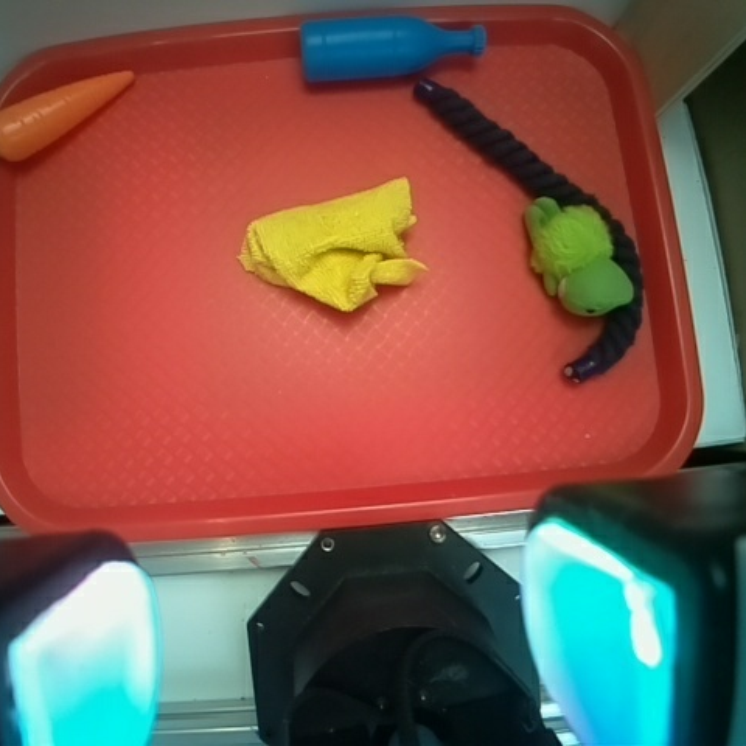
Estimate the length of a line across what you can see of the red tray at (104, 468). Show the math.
True size ≈ 25.9 cm
Edges: (316, 89), (349, 524)
Size in pixels = sqrt((349 - 316)^2 + (524 - 89)^2) = 436 px
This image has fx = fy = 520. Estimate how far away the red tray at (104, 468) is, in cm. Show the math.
Depth = focal length * true size / size in pixels = 520 * 25.9 / 436 = 30.9 cm
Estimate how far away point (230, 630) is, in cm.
29.3
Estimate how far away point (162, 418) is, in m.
0.293
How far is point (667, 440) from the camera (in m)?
0.284
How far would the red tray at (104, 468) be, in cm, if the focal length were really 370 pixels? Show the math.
Depth = focal length * true size / size in pixels = 370 * 25.9 / 436 = 22.0 cm
